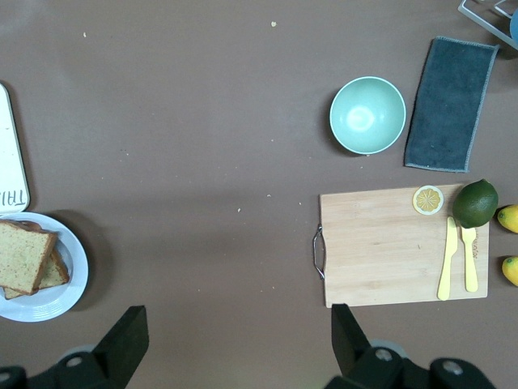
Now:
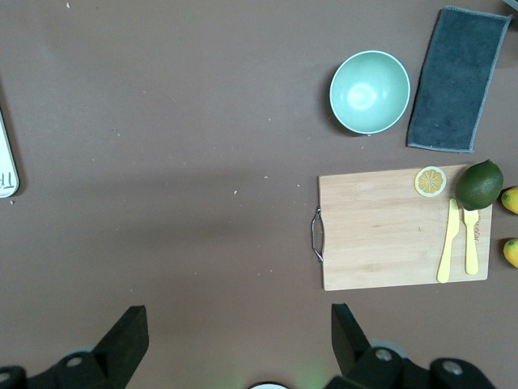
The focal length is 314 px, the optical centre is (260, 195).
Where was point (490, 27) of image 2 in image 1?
[479, 55]
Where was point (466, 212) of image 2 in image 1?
[464, 230]
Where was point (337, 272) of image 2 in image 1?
[338, 289]
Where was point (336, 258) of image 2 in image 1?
[337, 275]
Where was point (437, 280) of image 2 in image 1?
[438, 298]
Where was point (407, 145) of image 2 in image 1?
[405, 165]
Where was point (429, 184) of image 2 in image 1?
[427, 202]
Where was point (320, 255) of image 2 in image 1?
[322, 272]
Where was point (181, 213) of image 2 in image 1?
[186, 230]
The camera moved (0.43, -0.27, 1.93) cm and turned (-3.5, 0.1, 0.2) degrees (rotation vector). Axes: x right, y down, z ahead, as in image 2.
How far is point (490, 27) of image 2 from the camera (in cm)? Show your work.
In image 1: (479, 55)
Lens distortion: small
With the camera's turn undone = (479, 55) rotated by (3.5, -0.1, -0.2) degrees = (484, 31)
Shift in x = 484 - 490 = -6 px, too small to triangulate
Estimated depth ~ 53.5 cm
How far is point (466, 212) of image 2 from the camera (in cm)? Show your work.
In image 1: (464, 230)
Lens distortion: small
With the camera's turn undone = (464, 230) rotated by (3.5, -0.1, -0.2) degrees = (462, 210)
Shift in x = 462 - 466 = -4 px, too small to triangulate
Estimated depth ~ 59.2 cm
